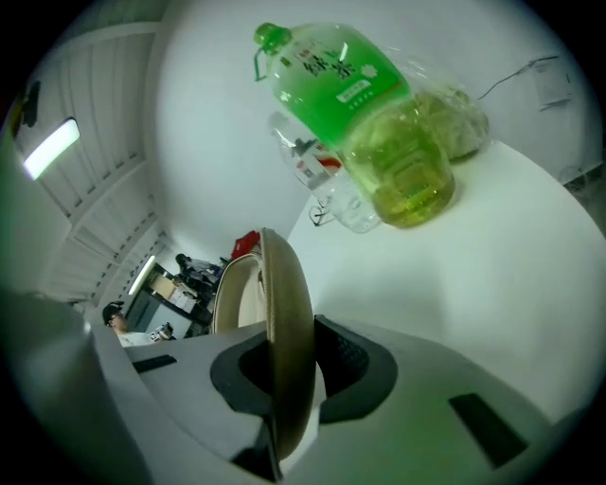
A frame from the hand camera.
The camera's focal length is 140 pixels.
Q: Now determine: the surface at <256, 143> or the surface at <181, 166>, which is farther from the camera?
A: the surface at <181, 166>
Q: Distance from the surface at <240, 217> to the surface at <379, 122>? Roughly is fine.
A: about 1708 mm
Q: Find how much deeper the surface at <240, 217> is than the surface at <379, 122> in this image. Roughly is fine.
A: about 1476 mm
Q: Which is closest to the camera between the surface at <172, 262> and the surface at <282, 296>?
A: the surface at <282, 296>
